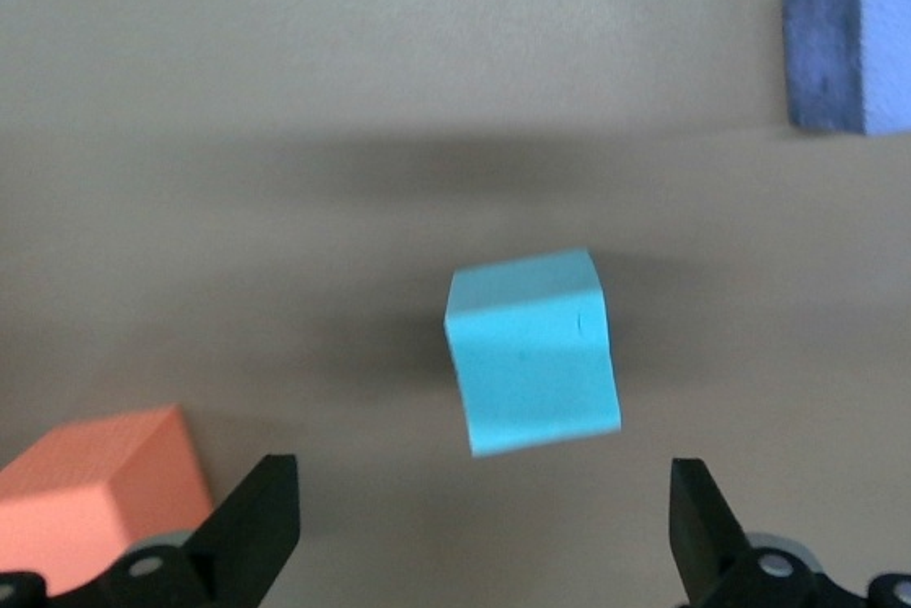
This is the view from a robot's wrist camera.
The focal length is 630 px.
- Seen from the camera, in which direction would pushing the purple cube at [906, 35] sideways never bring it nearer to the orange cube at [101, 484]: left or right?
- right
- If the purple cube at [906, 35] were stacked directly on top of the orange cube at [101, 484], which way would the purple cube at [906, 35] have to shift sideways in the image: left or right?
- left
